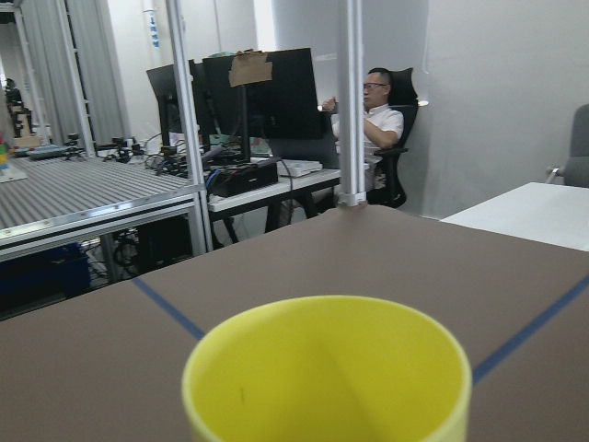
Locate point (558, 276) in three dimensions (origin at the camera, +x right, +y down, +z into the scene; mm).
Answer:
(279, 57, 453)

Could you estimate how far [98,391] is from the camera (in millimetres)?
343

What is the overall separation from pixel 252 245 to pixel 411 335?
508 millimetres

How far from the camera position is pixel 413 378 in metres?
0.132

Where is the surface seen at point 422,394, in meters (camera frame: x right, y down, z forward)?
(0.038, 0.051, 0.128)

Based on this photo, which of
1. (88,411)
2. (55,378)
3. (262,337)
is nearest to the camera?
(262,337)

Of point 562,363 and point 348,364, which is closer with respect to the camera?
point 348,364

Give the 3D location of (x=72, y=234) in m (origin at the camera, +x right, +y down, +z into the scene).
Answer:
(-0.531, 0.026, 1.020)

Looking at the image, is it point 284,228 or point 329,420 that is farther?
point 284,228

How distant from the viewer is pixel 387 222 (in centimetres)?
67.8

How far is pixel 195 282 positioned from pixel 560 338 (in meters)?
0.381

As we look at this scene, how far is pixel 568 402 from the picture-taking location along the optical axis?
0.932ft

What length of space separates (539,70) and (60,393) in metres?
1.980

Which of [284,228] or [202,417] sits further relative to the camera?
[284,228]

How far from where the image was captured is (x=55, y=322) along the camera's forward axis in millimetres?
456

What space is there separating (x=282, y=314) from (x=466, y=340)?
0.271 metres

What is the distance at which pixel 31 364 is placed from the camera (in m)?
0.387

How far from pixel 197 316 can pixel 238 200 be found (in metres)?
0.855

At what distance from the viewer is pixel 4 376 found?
14.65 inches

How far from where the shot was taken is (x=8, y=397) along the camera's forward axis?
0.345 m

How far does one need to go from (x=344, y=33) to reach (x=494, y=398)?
61.6 cm

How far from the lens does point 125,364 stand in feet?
1.232

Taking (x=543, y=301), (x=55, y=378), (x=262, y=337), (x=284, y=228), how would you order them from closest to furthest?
(x=262, y=337) → (x=55, y=378) → (x=543, y=301) → (x=284, y=228)
